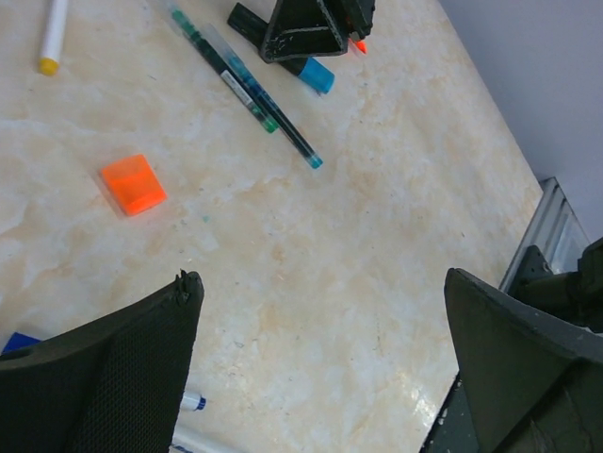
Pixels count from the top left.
How far are the fingers' ends from the orange cap @ (129,176)? Use cm. Answer in a sentence.
Answer:
Distance is 15.3 cm.
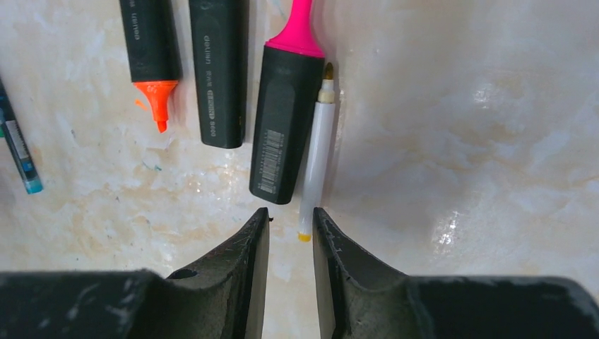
How far are the fingers' ends from the blue cap @ (34,187)? Use cm. Answer in a sentence.
Answer:
Distance is 23.8 cm.
